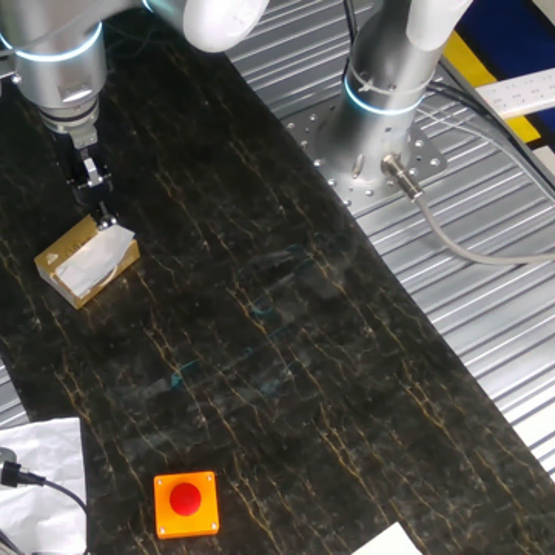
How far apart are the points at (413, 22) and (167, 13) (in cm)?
42.1
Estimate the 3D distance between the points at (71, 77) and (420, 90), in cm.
57.3
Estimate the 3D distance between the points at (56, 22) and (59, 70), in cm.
6.0
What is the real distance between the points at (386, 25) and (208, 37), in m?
0.426
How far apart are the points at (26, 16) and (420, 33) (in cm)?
54.2
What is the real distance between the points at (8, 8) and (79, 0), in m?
0.063
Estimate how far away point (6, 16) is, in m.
0.642
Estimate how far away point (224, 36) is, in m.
0.644
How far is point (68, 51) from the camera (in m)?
0.678
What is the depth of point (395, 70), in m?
1.003
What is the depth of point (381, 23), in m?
0.968
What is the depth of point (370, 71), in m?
1.028
